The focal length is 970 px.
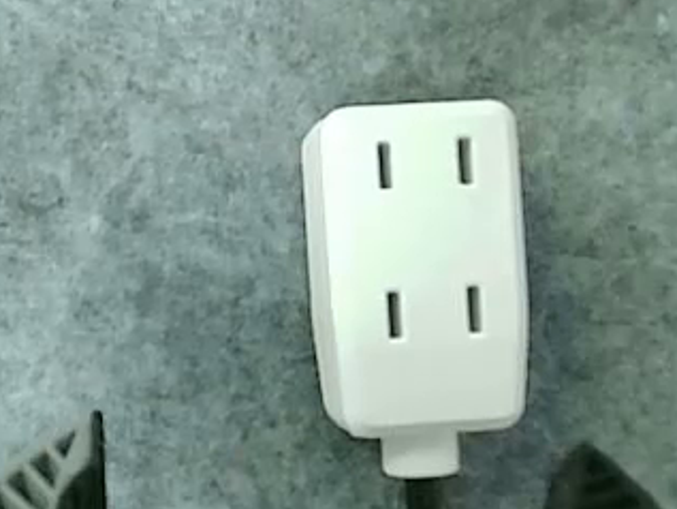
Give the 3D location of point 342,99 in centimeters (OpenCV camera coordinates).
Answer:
(0.1, -2.3, 14.8)

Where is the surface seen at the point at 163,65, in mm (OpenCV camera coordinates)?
(-26, -28, 142)

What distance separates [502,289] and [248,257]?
0.120ft

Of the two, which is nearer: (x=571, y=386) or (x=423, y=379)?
(x=423, y=379)

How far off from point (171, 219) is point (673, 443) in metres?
0.08

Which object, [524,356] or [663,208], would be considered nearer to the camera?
[524,356]

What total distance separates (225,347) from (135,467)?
22 mm

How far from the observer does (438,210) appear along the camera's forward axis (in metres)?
0.13

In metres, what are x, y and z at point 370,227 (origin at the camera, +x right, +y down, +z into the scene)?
(0.004, -0.004, 0.131)

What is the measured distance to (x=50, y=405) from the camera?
13.8cm

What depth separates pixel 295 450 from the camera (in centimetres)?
14.6

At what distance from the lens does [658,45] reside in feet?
0.52

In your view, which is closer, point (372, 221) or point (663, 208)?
point (372, 221)

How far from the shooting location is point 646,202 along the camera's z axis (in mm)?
158

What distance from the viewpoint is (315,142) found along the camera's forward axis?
134mm

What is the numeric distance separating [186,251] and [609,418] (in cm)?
7.0

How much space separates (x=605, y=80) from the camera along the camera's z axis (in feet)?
0.51

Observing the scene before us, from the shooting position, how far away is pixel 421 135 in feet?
0.43

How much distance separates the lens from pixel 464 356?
0.13 metres

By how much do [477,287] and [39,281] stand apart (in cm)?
6.2

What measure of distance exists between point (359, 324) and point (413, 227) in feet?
0.05
